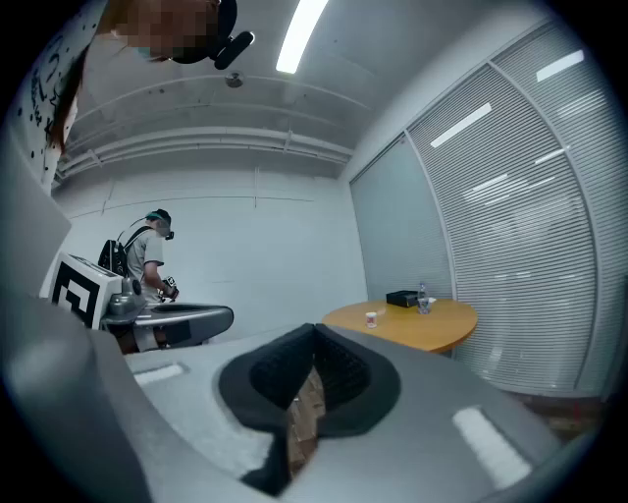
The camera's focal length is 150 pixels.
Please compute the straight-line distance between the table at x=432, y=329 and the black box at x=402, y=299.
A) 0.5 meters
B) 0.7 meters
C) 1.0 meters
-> A
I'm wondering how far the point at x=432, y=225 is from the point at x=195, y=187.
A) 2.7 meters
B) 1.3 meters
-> A
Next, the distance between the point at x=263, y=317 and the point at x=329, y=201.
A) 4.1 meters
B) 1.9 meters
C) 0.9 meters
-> B
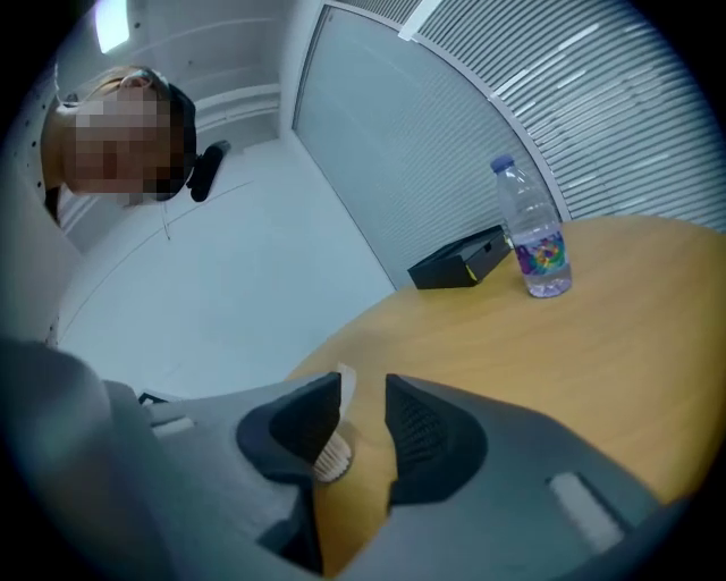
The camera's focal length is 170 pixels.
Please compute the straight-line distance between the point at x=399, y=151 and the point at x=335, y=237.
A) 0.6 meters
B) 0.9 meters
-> B
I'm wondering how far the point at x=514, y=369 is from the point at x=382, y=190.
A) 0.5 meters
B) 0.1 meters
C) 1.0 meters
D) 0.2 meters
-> C
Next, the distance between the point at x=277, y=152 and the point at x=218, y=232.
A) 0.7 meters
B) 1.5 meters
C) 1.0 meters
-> C
